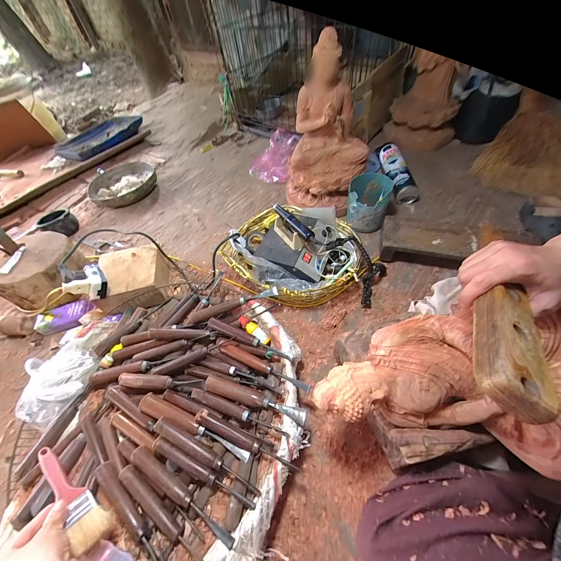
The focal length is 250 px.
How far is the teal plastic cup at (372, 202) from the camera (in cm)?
71.3
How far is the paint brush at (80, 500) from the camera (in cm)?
34.5
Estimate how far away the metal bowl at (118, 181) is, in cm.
96.1
